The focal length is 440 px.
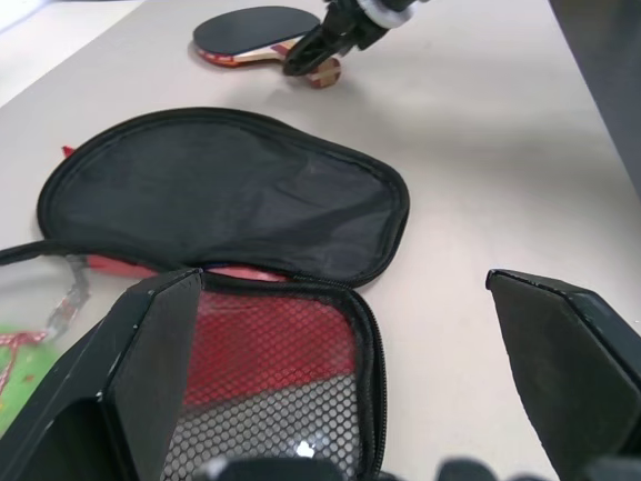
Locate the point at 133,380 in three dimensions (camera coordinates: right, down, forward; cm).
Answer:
(-2.7, 2.1, 6.3)

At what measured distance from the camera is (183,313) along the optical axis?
0.089 m

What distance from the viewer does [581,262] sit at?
243 millimetres

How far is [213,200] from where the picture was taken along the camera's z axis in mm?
305

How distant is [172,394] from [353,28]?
0.350m

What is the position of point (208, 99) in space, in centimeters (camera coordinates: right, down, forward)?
(-11.0, -13.8, 42.8)

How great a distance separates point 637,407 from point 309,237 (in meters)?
0.217

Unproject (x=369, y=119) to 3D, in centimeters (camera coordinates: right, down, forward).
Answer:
(4.0, -10.0, 36.6)

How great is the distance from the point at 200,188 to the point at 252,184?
0.039 meters

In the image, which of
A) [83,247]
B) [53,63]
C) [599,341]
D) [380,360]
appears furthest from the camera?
[53,63]

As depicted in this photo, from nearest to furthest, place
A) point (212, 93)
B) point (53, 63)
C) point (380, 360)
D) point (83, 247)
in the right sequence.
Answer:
1. point (380, 360)
2. point (83, 247)
3. point (212, 93)
4. point (53, 63)

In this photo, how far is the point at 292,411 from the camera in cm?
19.4

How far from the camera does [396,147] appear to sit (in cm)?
33.6

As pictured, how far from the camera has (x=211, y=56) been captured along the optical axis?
49.8 cm

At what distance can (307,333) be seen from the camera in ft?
0.722

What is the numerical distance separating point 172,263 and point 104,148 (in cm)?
16.9

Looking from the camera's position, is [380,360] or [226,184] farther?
[226,184]

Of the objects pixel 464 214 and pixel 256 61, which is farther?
pixel 256 61

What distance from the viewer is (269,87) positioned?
42.9 centimetres

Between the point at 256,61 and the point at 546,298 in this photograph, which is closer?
the point at 546,298

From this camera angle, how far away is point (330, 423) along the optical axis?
0.189 m

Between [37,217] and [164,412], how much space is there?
296mm

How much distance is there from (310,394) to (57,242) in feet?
0.638
